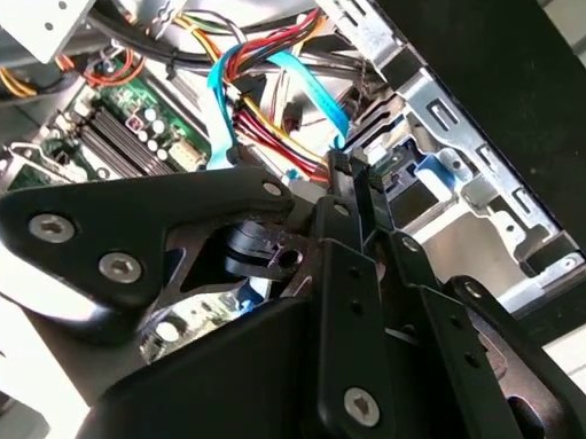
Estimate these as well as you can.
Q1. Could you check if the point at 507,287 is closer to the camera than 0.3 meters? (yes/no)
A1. yes

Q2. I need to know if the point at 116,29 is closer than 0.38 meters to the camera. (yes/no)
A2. yes

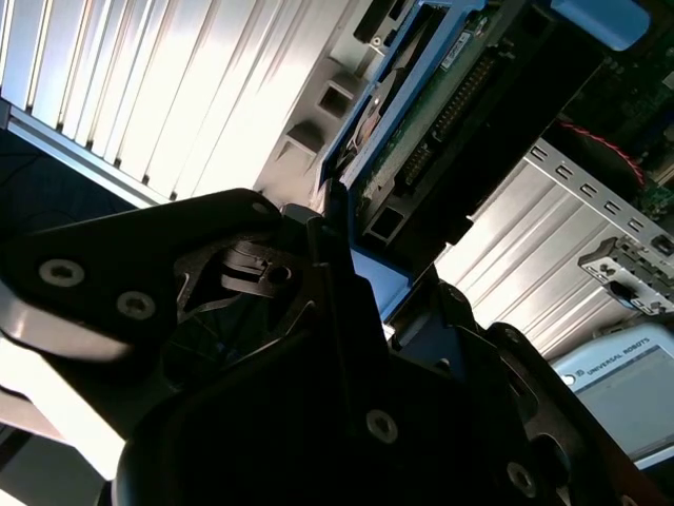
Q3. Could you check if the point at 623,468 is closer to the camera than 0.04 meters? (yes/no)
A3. no

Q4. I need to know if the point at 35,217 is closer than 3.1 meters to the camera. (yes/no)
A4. yes

